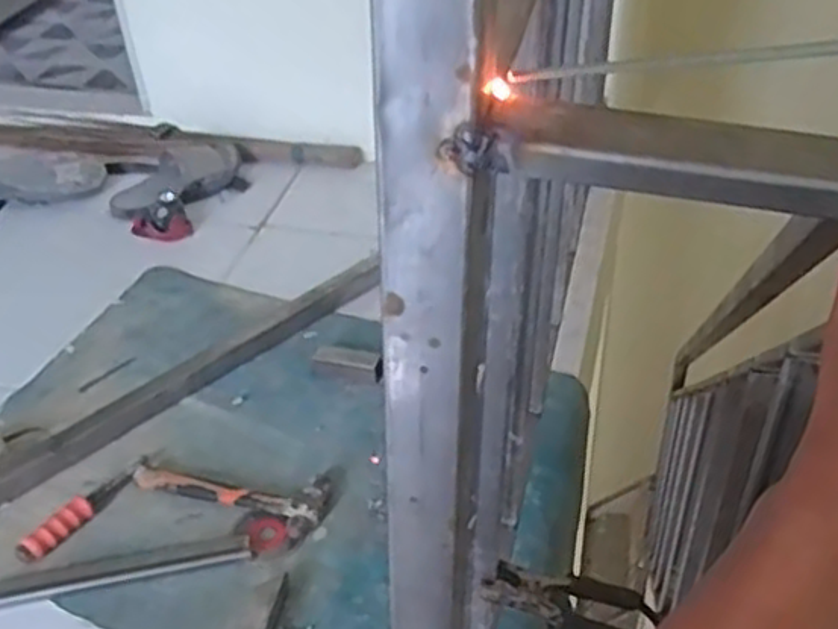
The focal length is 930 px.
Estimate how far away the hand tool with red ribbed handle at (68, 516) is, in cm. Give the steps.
Endpoints: (21, 560), (131, 470)
True size ≈ 18.1 cm
Apparent size = √((131 − 21)² + (560 − 470)²) = 142 px
Depth = focal length × true size ÷ apparent size = 930 × 18.1 ÷ 142 = 118.5 cm
